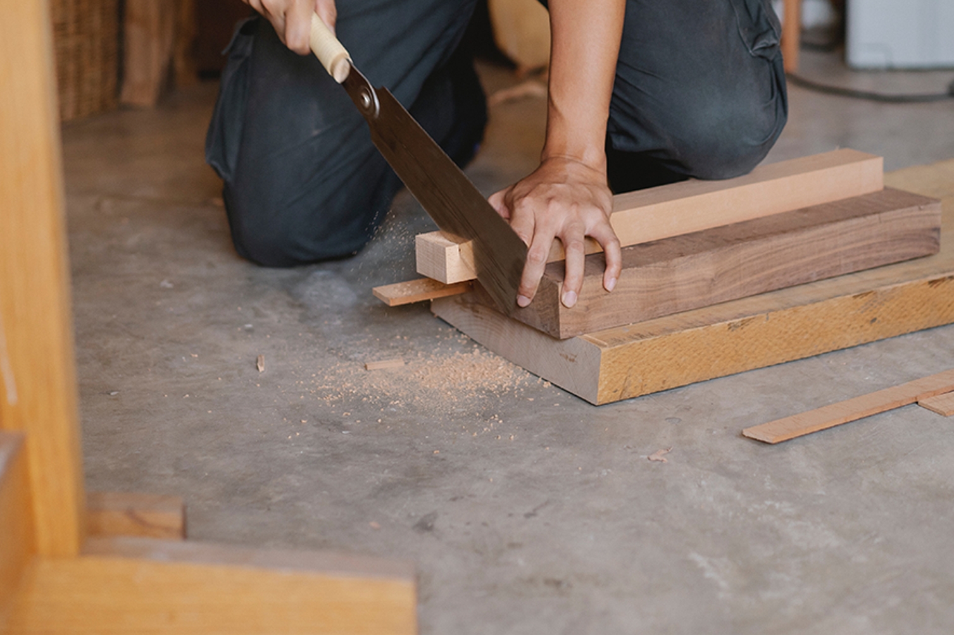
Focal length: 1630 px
(1) width check, the wooden plank at (692, 207) vs 0.041 m: is it wider
Solution: yes
